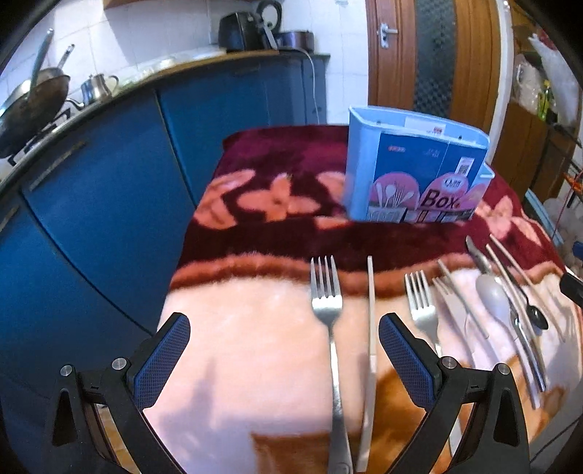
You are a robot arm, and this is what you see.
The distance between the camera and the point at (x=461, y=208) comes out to 0.209 m.
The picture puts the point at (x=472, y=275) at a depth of 0.169 m.
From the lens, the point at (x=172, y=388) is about 0.135 m away.
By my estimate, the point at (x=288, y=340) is 0.158 m from the camera.
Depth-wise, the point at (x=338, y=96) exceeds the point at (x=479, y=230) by 1.039 m.
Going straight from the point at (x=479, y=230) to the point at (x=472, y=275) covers 0.084 m.
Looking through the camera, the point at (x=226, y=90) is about 0.562 m away.
